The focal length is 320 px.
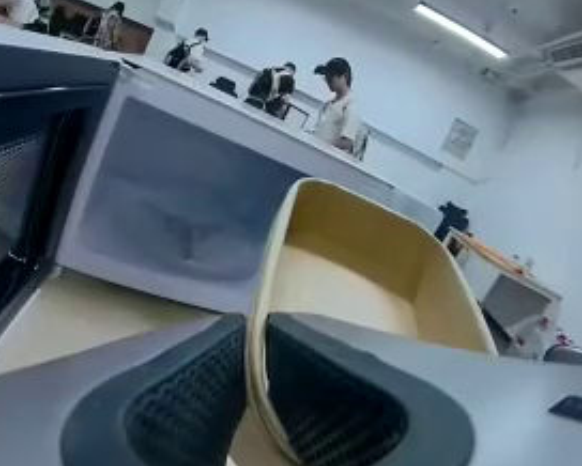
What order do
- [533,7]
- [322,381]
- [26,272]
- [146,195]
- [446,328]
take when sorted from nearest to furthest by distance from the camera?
1. [322,381]
2. [446,328]
3. [26,272]
4. [146,195]
5. [533,7]

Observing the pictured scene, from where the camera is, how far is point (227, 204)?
365 mm

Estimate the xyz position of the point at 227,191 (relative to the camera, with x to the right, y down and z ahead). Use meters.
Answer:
(-0.071, -0.046, 0.357)

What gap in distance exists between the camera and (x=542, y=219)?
135.59 inches

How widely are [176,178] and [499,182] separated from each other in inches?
207.58

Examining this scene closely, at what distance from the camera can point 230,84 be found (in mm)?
4456

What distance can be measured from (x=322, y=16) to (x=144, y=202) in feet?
16.42

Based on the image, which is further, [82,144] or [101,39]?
[101,39]

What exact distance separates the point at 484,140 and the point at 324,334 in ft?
18.66

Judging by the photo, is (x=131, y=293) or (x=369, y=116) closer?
(x=131, y=293)

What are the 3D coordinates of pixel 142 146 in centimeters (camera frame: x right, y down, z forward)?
(-15.0, -8.4, 29.6)

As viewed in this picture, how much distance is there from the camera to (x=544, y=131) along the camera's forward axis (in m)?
3.79

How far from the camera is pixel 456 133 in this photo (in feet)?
15.24

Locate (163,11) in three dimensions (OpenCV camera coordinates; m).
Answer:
(-1.917, -3.344, 3.921)

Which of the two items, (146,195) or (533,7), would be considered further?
(533,7)

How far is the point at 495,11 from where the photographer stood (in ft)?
10.36

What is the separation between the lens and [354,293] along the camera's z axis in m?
0.19

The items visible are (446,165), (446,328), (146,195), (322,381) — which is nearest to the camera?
(322,381)

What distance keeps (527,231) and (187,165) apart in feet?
14.56

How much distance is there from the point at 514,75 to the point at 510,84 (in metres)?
0.42

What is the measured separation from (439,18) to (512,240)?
9.291 feet

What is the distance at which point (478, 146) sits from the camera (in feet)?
15.44

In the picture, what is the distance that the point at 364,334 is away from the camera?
0.10 meters
